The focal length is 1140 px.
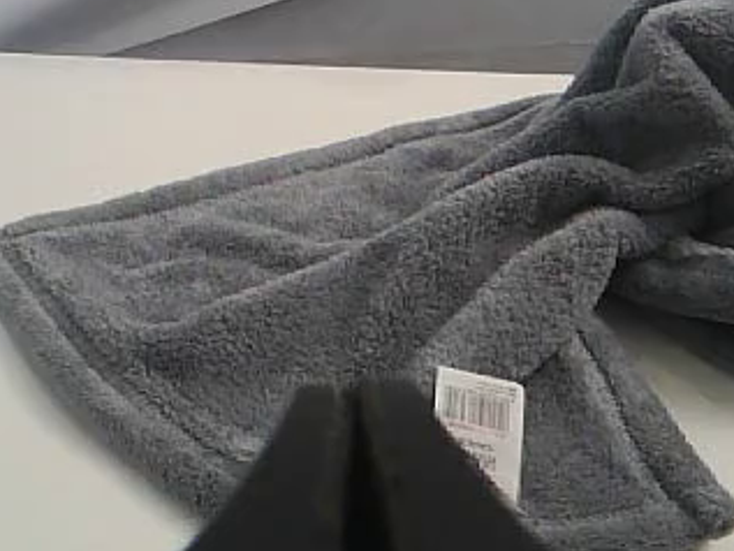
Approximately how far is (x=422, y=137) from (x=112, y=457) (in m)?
0.280

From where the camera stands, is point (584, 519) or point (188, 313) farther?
point (188, 313)

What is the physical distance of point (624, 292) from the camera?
0.477 metres

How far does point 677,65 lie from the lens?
43.6 cm

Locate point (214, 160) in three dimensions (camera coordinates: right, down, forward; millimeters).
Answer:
(-80, -60, 591)

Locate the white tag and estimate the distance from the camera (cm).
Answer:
[480, 410], 40.7 cm

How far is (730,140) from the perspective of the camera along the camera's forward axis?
17.14 inches

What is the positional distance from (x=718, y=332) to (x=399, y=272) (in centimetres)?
13.1

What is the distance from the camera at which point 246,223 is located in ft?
1.755

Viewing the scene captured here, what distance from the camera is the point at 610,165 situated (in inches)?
18.57

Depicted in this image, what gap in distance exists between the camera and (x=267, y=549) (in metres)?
0.082

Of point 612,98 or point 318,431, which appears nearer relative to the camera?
point 318,431

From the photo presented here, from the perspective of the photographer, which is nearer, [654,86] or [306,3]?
[654,86]

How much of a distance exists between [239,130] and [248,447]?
0.263 m

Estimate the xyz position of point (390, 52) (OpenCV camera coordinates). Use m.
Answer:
(0.024, -0.226, 1.142)

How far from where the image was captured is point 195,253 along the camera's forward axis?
514mm

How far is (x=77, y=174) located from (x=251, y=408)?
0.213m

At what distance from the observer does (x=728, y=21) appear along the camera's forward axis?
0.433 meters
